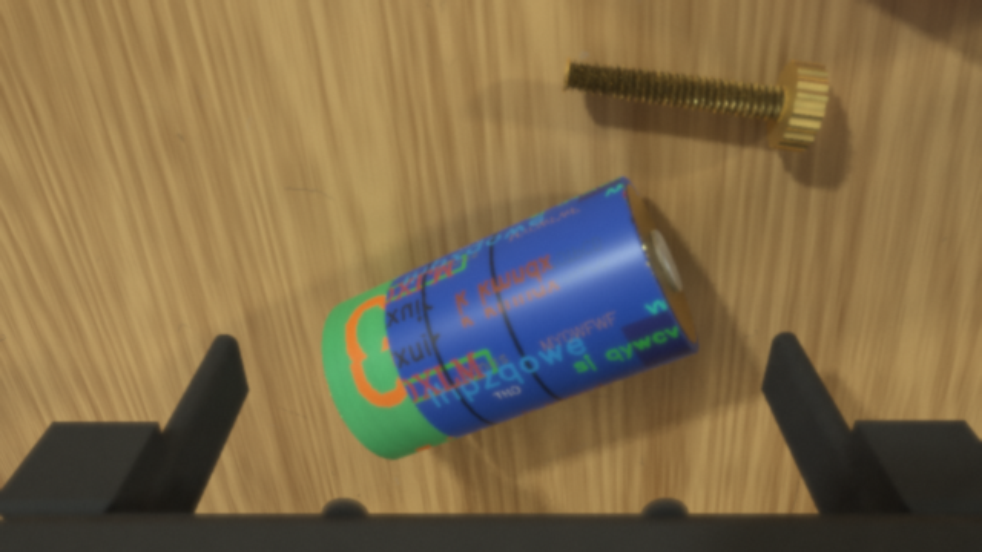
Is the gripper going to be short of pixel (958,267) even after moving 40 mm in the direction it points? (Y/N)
N

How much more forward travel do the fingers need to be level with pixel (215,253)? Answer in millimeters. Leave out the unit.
35

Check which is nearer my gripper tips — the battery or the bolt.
battery

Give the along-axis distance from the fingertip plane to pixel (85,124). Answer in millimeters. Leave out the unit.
39

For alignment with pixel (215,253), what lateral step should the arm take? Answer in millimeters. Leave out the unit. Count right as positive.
-61

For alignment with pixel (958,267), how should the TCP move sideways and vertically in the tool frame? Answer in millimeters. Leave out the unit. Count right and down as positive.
85, -9

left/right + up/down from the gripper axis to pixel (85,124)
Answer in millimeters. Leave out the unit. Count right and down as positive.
-84, -29

